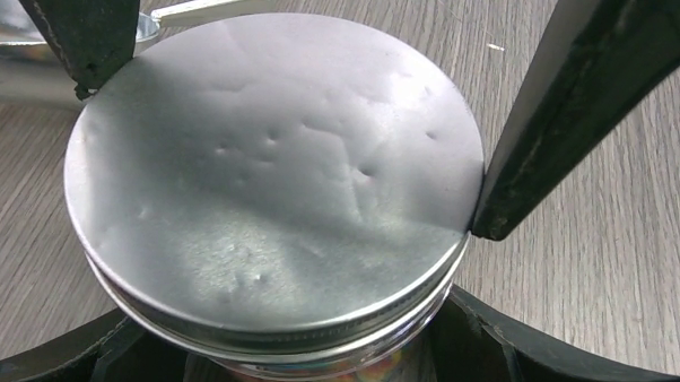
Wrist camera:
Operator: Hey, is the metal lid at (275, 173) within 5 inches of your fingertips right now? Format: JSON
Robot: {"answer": true}
